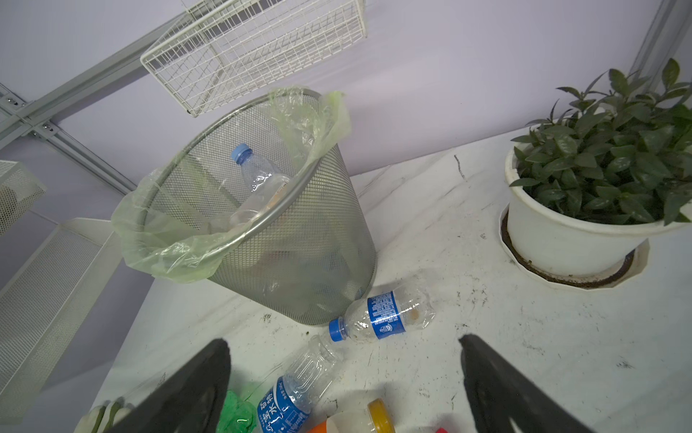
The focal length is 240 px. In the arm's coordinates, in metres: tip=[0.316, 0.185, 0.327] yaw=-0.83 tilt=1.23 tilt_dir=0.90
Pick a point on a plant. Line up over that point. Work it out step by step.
Plant: pixel (604, 167)
Going straight down, the gripper lands at: (437, 410)
Gap right in the picture ≈ 0.224 m
Gap up in the picture ≈ 0.164 m
Picture right, in the arm's axes = (cos(yaw), sin(yaw)) = (cos(-0.83), sin(-0.83)) = (0.675, -0.738)
Picture up, in the arm's axes = (-sin(yaw), cos(yaw)) = (0.738, 0.675)
Move = gap right * picture right + gap up * picture up = 0.224 * (0.675, -0.738) + 0.164 * (0.738, 0.675) = (0.272, -0.055) m
New position = tip + move = (0.316, 0.185) + (0.272, -0.055) = (0.588, 0.130) m
Distance to move = sqrt(0.272^2 + (-0.055)^2) = 0.278 m
Lined up before moving (within 0.02 m)? 0.278 >= 0.02, so no
